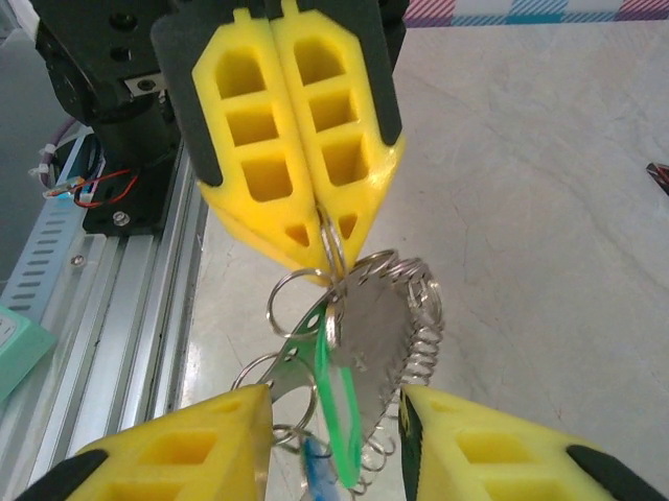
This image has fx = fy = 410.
Along the approach vector, what's the offset from the TCP to the flat silvery plate located at (368, 318)? Report lengths in centimetres. Reply in plain English.
Answer: Moving straight along its axis, the tool tip reaches the level of the flat silvery plate located at (368, 318) after 1.8 centimetres.
in my own camera frame should I move up or down so I'm pointing straight at the flat silvery plate located at (368, 318)
Reply in plain English.
Answer: To be aimed dead at the flat silvery plate located at (368, 318), I should move in my camera view up.
Give the fingertip-relative position of the green tag located at (337, 402), gripper frame. Report lengths in centimetres. Reply in plain English.
Answer: Along the gripper's own axes, the green tag located at (337, 402) is offset from the fingertips by 0.0 centimetres to the right, 0.1 centimetres up and 0.0 centimetres forward.
How far sideways must you move the gripper to be aligned with the flat silvery plate located at (368, 318)? Report lengths in centimetres. Reply in plain English.
Answer: To be in line with the flat silvery plate located at (368, 318), the fingertips should slide 0.8 centimetres to the right.
